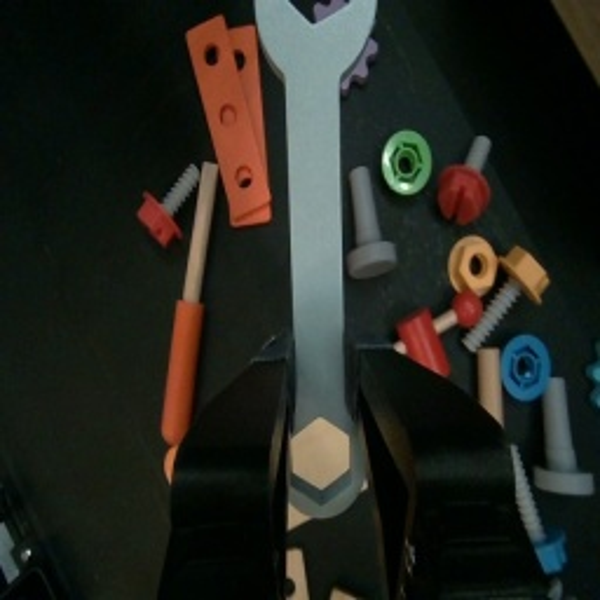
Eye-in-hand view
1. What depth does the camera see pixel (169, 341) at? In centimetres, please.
27.3 centimetres.
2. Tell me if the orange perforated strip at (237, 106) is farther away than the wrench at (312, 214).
Yes.
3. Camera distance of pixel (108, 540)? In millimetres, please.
273 millimetres.
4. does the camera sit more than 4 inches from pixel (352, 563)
Yes.
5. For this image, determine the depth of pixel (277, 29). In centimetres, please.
11.8 centimetres.
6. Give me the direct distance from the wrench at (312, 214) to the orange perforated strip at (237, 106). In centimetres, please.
16.3 centimetres.
